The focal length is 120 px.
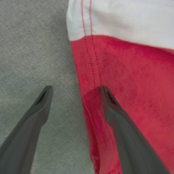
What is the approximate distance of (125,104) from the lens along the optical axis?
4.82 inches

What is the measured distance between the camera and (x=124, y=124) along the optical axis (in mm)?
73

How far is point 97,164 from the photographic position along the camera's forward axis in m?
0.127

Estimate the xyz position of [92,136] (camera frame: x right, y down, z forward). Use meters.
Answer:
(0.005, 0.050, 0.122)

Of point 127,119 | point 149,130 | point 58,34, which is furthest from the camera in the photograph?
point 149,130

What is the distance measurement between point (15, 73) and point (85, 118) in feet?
0.251

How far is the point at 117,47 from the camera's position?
11.2 cm

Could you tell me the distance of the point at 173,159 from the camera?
0.148 m

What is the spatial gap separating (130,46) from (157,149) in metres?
0.118

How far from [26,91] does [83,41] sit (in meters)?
0.067

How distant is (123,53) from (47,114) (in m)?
0.087

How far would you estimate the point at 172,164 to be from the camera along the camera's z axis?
0.149m

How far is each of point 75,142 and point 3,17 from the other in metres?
0.132

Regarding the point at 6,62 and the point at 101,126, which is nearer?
the point at 6,62

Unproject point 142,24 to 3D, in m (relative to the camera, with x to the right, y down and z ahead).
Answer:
(0.049, -0.056, 0.109)

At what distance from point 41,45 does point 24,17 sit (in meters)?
0.027

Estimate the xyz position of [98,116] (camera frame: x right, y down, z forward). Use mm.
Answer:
(11, 28, 117)

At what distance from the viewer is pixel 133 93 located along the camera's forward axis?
123 mm

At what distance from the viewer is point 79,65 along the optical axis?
0.346 ft

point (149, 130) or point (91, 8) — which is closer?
point (91, 8)

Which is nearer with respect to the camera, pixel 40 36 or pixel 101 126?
pixel 40 36

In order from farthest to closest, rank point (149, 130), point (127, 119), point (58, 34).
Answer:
point (149, 130) → point (58, 34) → point (127, 119)

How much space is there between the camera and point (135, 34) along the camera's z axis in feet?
0.366
